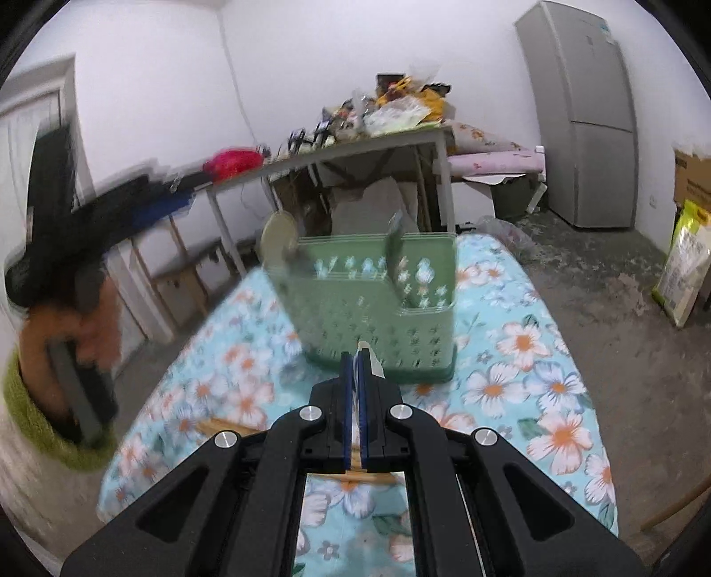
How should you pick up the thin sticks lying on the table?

Pinch them gently near the middle.

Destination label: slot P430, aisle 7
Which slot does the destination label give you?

P430

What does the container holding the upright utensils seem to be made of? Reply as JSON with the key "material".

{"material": "plastic"}

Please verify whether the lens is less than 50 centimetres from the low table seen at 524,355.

yep

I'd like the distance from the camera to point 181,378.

about 35.5 centimetres

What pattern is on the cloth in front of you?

It has large flowers printed on a light blue background.

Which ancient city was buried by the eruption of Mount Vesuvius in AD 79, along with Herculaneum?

Pompeii

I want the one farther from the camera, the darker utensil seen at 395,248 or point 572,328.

point 572,328

